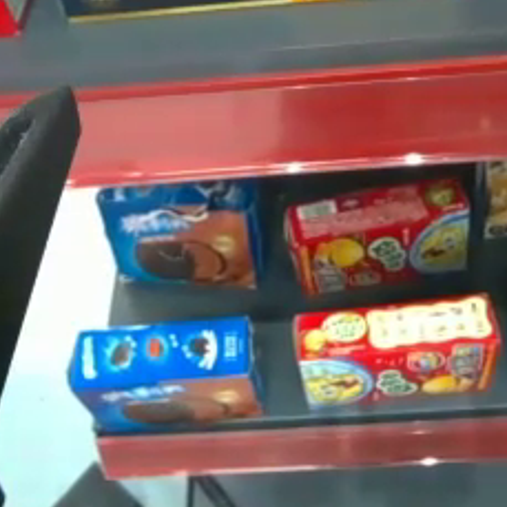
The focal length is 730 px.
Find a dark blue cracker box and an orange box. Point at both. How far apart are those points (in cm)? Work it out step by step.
Dark blue cracker box: at (160, 375), depth: about 51.6 cm
Orange box: at (417, 348), depth: about 51.1 cm
Offset across the image: about 18.2 cm
Depth offset = 51.6 - 51.1 = 0.5 cm
Distance = sqrt(offset across the image^2 + depth offset^2) = sqrt(18.2^2 + 0.5^2) = 18.2 cm
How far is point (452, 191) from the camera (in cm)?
56.5
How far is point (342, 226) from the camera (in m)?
0.56
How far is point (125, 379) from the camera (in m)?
0.52
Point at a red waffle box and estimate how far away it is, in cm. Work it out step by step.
Location: (377, 238)
Opposite edges: (290, 249), (467, 224)
Apparent size = sqrt((467 - 290)^2 + (249 - 224)^2) = 179 px
Physical size: about 14.0 cm
Distance = focal length * physical size / apparent size = 730 * 14.0 / 179 = 57.1 cm
